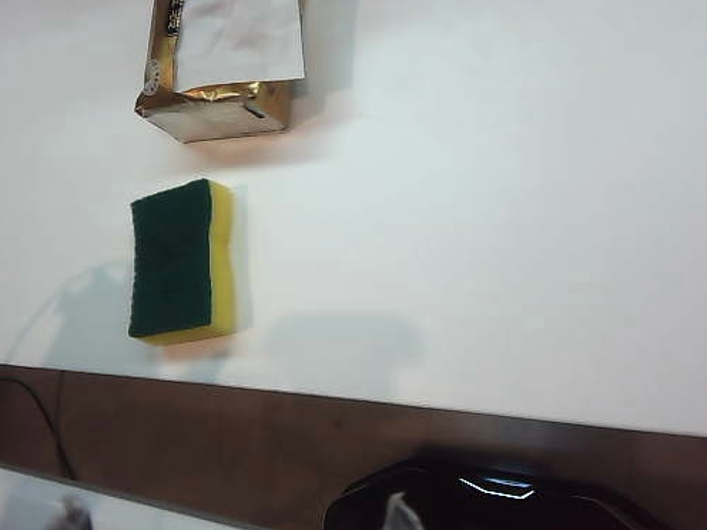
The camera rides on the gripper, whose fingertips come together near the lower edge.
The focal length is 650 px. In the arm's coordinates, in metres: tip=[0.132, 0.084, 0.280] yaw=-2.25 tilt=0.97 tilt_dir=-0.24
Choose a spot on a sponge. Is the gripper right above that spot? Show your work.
Sponge: pixel (184, 277)
Spot straight below the gripper: (683, 464)
Offset right in the picture ≈ -0.229 m
Offset up in the picture ≈ 0.118 m
Picture right, in the arm's axes = (cos(yaw), sin(yaw)) = (cos(-2.25), sin(-2.25)) = (-0.628, -0.778)
Picture up, in the arm's axes = (-sin(yaw), cos(yaw)) = (0.778, -0.628)
Move = offset right × picture right + offset up × picture up = -0.229 × (-0.628, -0.778) + 0.118 × (0.778, -0.628) = (0.236, 0.104) m
Target = tip + move = (0.132, 0.084) + (0.236, 0.104) = (0.368, 0.188) m
Length of the move = √(0.236² + 0.104²) = 0.258 m
Lined up (within 0.02 m)? 0.258 ≥ 0.02, so no
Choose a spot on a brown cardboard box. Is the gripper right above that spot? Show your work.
Brown cardboard box: pixel (225, 110)
Spot straight below the gripper: (683, 464)
Offset right in the picture ≈ -0.187 m
Offset up in the picture ≈ 0.223 m
Picture right, in the arm's axes = (cos(yaw), sin(yaw)) = (cos(-2.25), sin(-2.25)) = (-0.628, -0.778)
Picture up, in the arm's axes = (-sin(yaw), cos(yaw)) = (0.778, -0.628)
Move = offset right × picture right + offset up × picture up = -0.187 × (-0.628, -0.778) + 0.223 × (0.778, -0.628) = (0.291, 0.005) m
Target = tip + move = (0.132, 0.084) + (0.291, 0.005) = (0.423, 0.089) m
Length of the move = √(0.291² + 0.005²) = 0.291 m
Lined up (within 0.02 m)? 0.291 ≥ 0.02, so no
